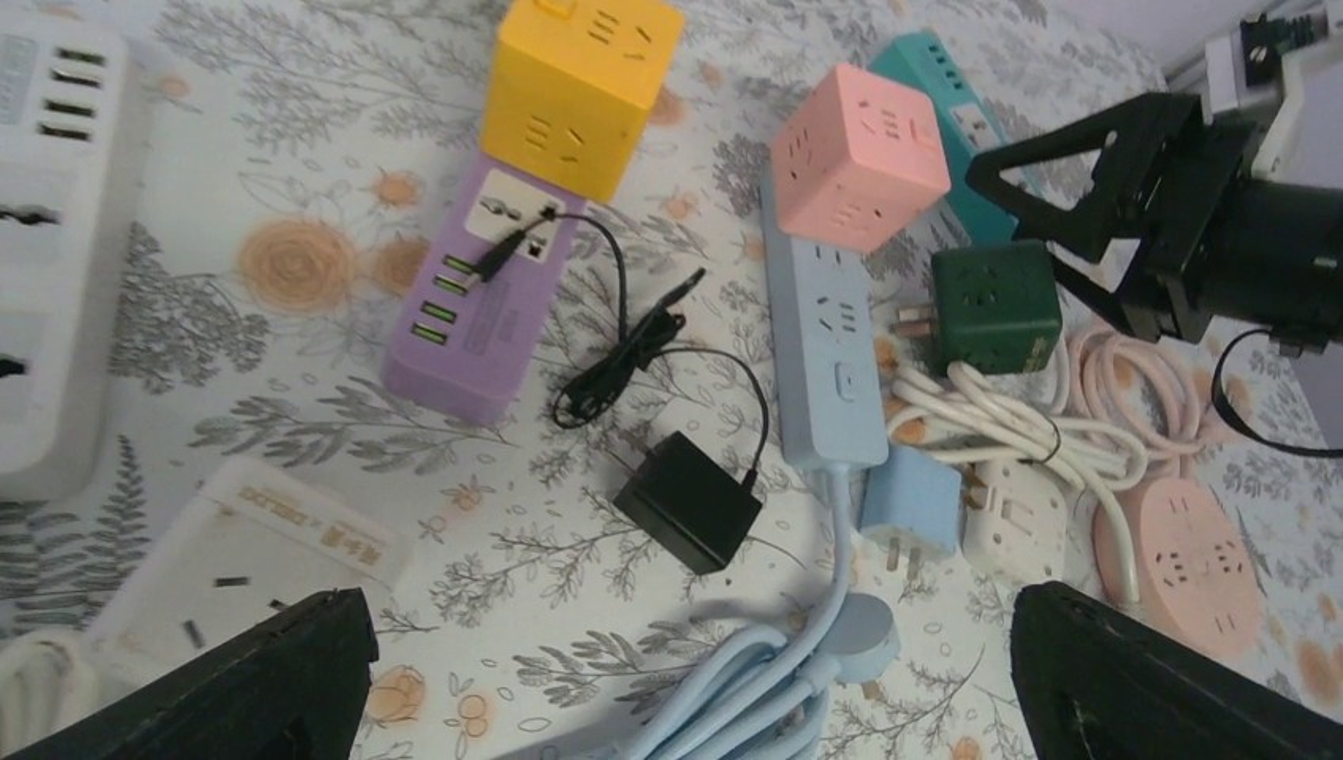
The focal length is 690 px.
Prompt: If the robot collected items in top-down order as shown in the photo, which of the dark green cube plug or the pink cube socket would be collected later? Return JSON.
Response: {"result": "the dark green cube plug"}

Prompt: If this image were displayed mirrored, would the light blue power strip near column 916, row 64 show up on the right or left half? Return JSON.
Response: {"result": "left"}

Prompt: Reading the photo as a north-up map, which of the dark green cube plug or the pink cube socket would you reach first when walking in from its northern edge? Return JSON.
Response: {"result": "the pink cube socket"}

